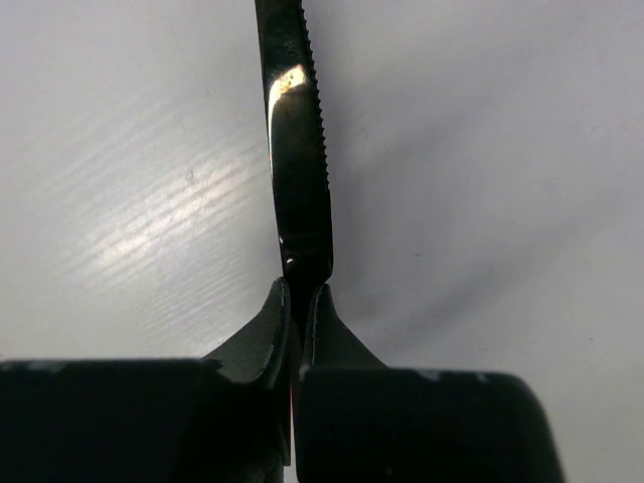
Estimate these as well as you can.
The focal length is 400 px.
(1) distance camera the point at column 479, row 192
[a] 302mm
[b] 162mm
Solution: [b] 162mm
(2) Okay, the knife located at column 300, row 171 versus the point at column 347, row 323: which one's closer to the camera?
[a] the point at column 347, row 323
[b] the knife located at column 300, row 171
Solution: [b] the knife located at column 300, row 171
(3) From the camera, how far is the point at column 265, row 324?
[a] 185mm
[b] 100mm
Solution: [b] 100mm
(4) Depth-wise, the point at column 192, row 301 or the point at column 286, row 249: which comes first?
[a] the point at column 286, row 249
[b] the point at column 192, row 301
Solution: [a] the point at column 286, row 249
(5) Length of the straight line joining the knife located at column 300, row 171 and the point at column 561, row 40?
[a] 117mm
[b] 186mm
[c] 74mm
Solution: [a] 117mm
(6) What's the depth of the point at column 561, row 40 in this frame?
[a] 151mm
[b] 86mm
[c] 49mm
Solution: [a] 151mm
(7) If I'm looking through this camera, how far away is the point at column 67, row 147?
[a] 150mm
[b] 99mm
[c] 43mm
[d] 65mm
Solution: [a] 150mm
